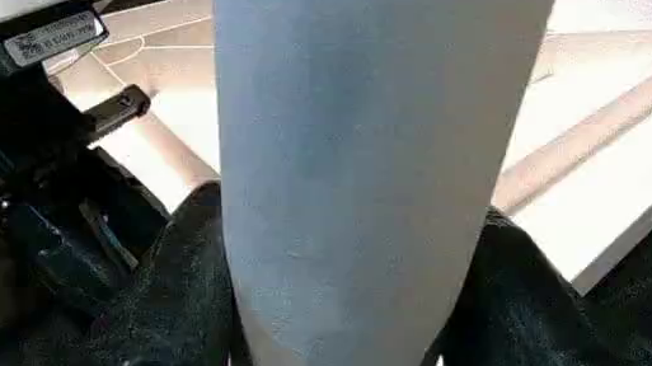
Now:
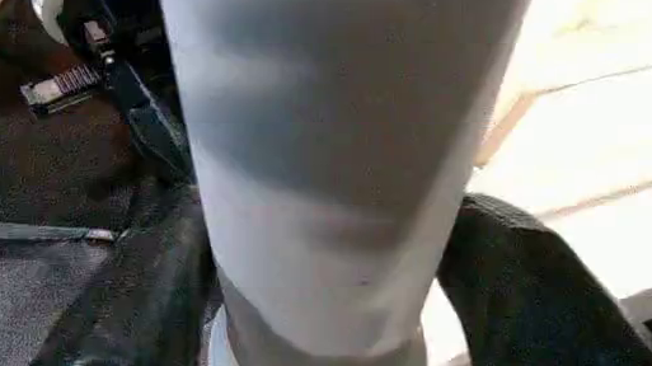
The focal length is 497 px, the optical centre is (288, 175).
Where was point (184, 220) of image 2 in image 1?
on the gripper
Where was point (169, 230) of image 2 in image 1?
on the gripper
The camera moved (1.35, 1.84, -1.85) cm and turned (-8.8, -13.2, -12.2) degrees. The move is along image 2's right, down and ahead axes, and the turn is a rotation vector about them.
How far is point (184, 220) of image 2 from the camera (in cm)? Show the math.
Same point in image 1: it moves with the camera, so can't triangulate
Depth by eye ≈ 8.6 cm
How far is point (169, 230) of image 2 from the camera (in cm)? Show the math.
Same point in image 1: it moves with the camera, so can't triangulate
Depth by eye ≈ 8.2 cm
